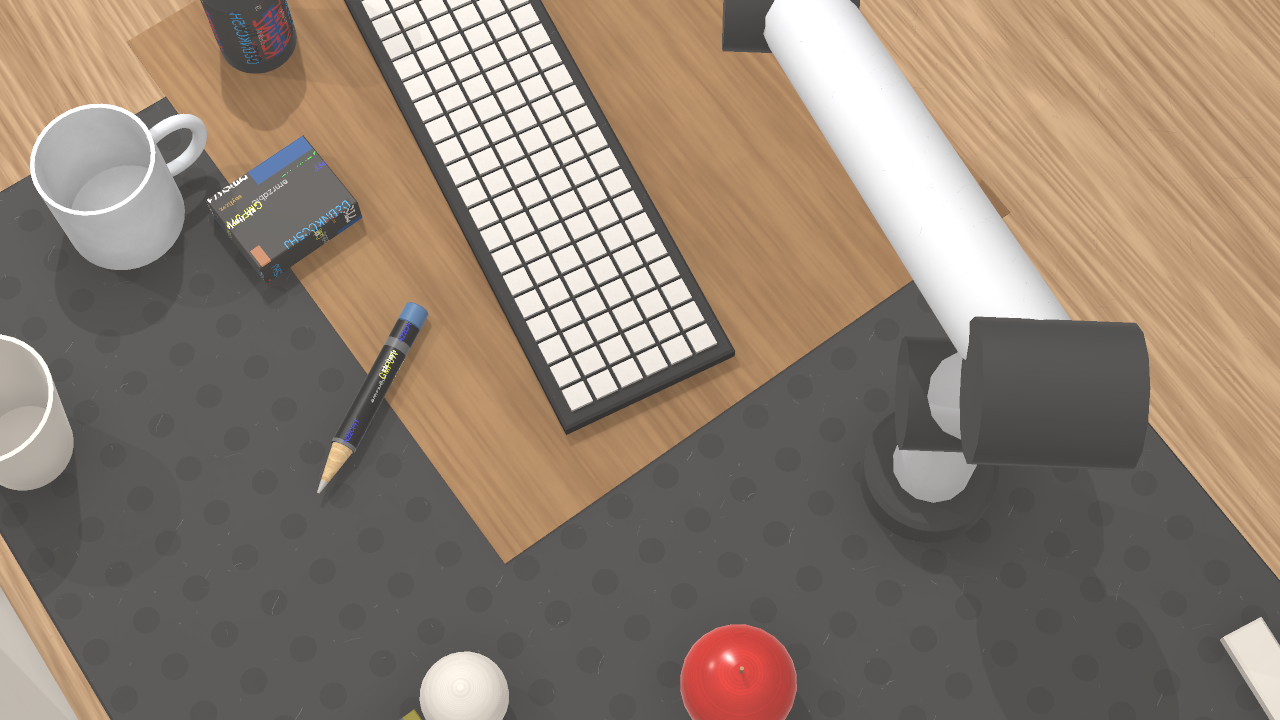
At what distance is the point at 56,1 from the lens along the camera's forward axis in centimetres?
217.3

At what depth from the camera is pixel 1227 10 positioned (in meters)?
2.169

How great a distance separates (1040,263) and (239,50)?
0.985 metres

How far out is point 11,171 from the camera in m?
2.097

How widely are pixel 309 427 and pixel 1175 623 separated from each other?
59.8cm

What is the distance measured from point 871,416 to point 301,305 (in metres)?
0.406

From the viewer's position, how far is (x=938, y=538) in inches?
50.52

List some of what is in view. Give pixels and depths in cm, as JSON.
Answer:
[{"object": "box", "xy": [284, 209], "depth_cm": 135.3}, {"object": "keyboard", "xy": [545, 200], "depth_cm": 137.0}]

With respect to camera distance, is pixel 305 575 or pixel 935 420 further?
pixel 305 575

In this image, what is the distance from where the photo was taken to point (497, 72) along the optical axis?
55.27 inches

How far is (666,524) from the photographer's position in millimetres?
1300

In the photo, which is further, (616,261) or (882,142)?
(616,261)

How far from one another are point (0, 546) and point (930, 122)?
1.282 meters

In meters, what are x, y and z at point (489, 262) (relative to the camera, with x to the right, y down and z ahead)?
(-0.106, -0.068, 1.353)

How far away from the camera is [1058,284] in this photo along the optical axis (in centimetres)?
204.9

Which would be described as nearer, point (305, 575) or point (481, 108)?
point (305, 575)

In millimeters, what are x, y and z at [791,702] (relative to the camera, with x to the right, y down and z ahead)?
(95, 215, 1213)

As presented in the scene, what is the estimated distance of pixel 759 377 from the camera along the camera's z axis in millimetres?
1337
